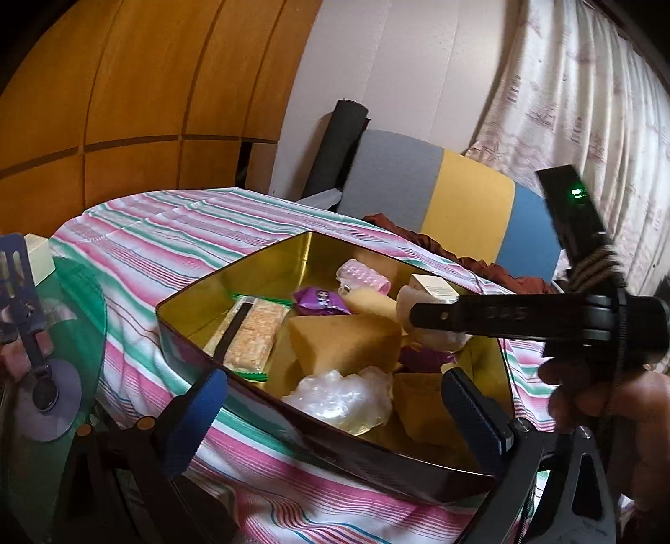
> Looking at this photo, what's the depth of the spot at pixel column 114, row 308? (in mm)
Somewhere near 198 millimetres.
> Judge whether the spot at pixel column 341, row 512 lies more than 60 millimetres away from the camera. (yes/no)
Yes
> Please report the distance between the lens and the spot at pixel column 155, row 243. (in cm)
Close to 33.3 centimetres.
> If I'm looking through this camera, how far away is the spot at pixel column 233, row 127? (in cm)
That's 86.0 centimetres.
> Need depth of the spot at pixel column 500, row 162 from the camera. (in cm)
Close to 99.9 centimetres.
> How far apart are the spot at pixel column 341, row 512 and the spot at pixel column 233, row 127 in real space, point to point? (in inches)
Around 47.1 inches, point to point.
